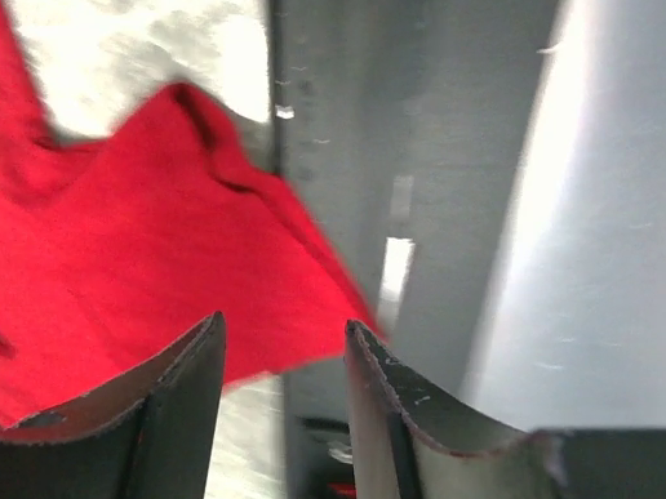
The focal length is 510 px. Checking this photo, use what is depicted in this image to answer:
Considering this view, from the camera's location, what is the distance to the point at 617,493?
0.031 meters

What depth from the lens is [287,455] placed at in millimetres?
363

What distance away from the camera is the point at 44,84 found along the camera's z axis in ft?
0.794

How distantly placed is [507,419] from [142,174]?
10.67 inches

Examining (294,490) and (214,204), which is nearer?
(214,204)

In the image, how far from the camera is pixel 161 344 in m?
0.324

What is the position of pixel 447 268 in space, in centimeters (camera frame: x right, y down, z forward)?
(6.1, 1.1, 27.5)

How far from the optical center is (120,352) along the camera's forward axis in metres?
0.330

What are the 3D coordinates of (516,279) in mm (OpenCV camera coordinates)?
(98, 16, 275)

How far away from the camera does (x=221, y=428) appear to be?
36.9 centimetres

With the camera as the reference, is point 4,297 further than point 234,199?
Yes

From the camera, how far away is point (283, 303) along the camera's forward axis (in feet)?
0.975

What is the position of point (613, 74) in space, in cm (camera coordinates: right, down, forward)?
(11.7, -7.3, 21.9)

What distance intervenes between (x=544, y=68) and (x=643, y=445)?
0.713 feet

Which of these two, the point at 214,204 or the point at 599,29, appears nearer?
the point at 599,29

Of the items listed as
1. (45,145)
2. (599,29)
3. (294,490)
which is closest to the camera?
(599,29)

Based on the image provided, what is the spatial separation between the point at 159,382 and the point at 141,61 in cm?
19.1

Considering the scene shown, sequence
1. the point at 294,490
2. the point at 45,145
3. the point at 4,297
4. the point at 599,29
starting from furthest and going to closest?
the point at 294,490 → the point at 4,297 → the point at 45,145 → the point at 599,29

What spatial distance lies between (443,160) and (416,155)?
0.51 inches

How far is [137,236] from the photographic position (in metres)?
0.280

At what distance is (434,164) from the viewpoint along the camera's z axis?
24.5 centimetres

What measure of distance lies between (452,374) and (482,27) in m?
0.198

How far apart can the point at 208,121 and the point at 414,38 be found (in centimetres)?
10.0
